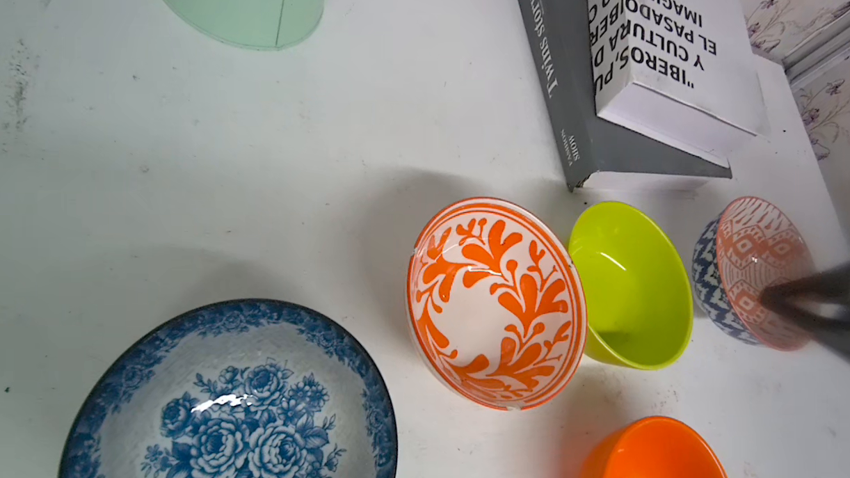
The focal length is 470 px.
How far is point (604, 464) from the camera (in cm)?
25.8
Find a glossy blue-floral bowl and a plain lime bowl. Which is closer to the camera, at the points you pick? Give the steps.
Glossy blue-floral bowl: at (238, 417), depth ≈ 22.6 cm
Plain lime bowl: at (623, 254), depth ≈ 36.3 cm
Comparison: 22.6 < 36.3
Closer: glossy blue-floral bowl
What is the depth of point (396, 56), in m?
0.356
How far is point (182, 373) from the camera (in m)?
0.207
